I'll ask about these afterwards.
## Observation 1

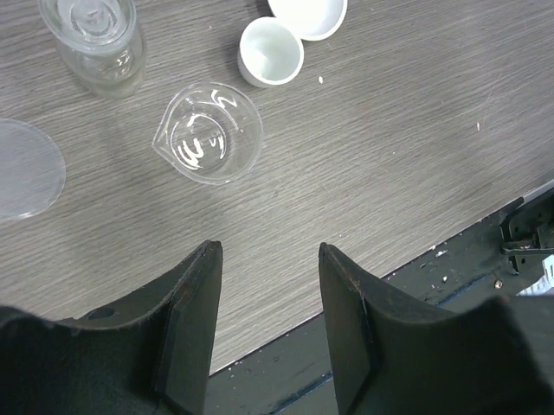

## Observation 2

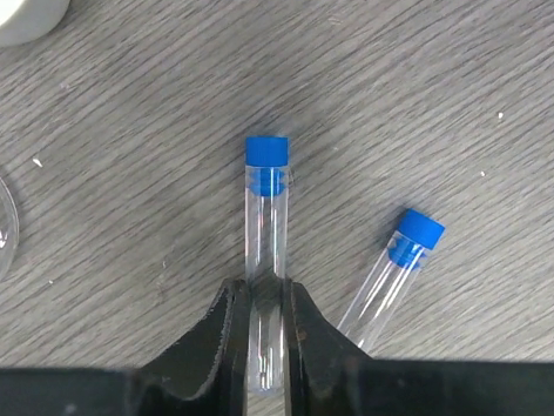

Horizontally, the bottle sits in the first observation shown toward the left.
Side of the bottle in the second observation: right.
